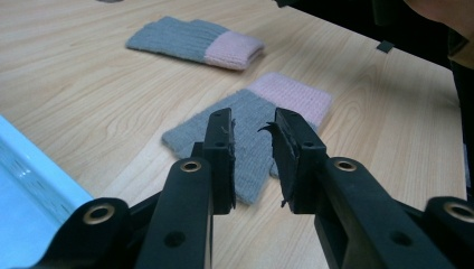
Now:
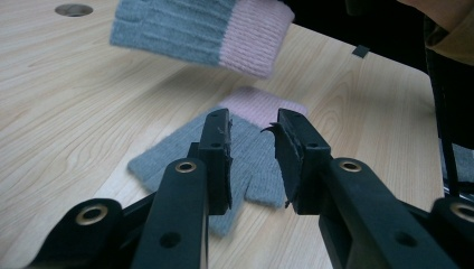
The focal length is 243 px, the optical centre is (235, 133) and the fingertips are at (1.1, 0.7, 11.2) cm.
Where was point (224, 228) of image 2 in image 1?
[251, 196]
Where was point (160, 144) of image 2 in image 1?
[191, 119]
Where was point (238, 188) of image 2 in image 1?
[264, 165]
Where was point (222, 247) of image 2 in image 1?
[248, 215]
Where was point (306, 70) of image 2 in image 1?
[330, 61]
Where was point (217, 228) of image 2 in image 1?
[245, 196]
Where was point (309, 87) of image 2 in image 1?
[333, 77]
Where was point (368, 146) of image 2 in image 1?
[390, 136]
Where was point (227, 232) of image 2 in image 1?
[254, 201]
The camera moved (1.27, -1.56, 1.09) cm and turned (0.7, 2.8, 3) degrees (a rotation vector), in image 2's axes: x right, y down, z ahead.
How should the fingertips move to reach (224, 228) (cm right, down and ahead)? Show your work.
Match in image 1: (251, 196)
Lens distortion: small
Without the rotation = (251, 196) rotated by (-0.7, -2.8, -3) degrees = (242, 198)
Parallax in y = 198 − 228 = -30 px
Pixels from centre = 198 − 133 = 65 px
Depth = (focal length × move down − pixels from centre × move ahead) ÷ parallax = (243 × (-1.56) − 65 × 1.09) ÷ (-30) = (-379.08 − 70.85) ÷ (-30) = -449.93 ÷ (-30) = 15.0 cm
Right of the camera = (x − centre x) × depth ÷ focal length = (224 − 235) × 15.0 ÷ 243 = -0.7 cm
Down from the camera = (y − centre y) × depth ÷ focal length = (228 − 133) × 15.0 ÷ 243 = 5.9 cm
From the fingertips = (right, down, depth) − fingertips = (-0.7, 5.9, 15.0) − (1.1, 0.7, 11.2) = (-1.8, 5.2, 3.8) cm
Between the fingers? no
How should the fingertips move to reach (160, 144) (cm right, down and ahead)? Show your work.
Match in image 1: (191, 119)
Lens distortion: small
Without the rotation = (191, 119) rotated by (-0.7, -2.8, -3) degrees = (178, 125)
Parallax in y = 125 − 144 = -19 px
Pixels from centre = 125 − 133 = -8 px
Depth = (focal length × move down − pixels from centre × move ahead) ÷ parallax = (243 × (-1.56) − (-8) × 1.09) ÷ (-19) = (-379.08 − (-8.72)) ÷ (-19) = -370.36 ÷ (-19) = 19.5 cm
Right of the camera = (x − centre x) × depth ÷ focal length = (160 − 235) × 19.5 ÷ 243 = -6.0 cm
Down from the camera = (y − centre y) × depth ÷ focal length = (144 − 133) × 19.5 ÷ 243 = 0.9 cm
From the fingertips = (right, down, depth) − fingertips = (-6.0, 0.9, 19.5) − (1.1, 0.7, 11.2) = (-7.1, 0.2, 8.3) cm
Between the fingers? no
